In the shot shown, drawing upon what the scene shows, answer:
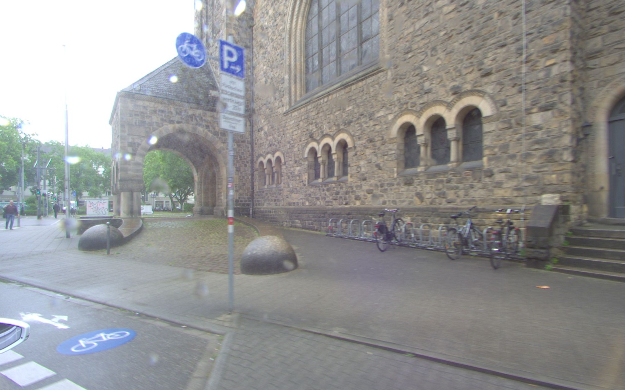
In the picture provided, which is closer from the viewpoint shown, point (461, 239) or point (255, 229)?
point (461, 239)

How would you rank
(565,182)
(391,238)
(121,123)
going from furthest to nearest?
(121,123) > (391,238) > (565,182)

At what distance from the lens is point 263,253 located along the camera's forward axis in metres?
6.70

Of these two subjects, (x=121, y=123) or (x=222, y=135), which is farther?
(x=222, y=135)

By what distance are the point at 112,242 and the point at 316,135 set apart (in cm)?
882

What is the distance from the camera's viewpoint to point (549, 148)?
7.14 meters

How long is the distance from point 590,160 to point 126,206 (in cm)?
1806

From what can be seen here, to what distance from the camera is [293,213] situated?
621 inches

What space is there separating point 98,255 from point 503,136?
37.4 feet

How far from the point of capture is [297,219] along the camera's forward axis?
15527 millimetres

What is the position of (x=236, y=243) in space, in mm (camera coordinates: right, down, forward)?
(-2527, 1378, 10613)

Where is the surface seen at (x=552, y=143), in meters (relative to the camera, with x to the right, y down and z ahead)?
(5.30, -1.23, 7.06)

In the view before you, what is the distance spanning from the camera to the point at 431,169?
9.75 m

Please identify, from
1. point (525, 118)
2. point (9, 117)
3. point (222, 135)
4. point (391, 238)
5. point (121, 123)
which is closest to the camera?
point (525, 118)

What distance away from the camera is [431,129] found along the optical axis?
10008 mm

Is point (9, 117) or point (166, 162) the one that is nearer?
point (166, 162)

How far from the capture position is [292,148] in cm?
1617

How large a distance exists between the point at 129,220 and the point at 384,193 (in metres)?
12.8

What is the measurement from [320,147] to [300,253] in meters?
6.50

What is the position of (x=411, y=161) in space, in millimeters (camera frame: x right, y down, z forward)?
(3290, -1267, 10610)

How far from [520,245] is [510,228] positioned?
25.4 inches

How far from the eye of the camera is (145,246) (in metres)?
10.5

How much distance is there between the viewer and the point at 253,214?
19.5 meters
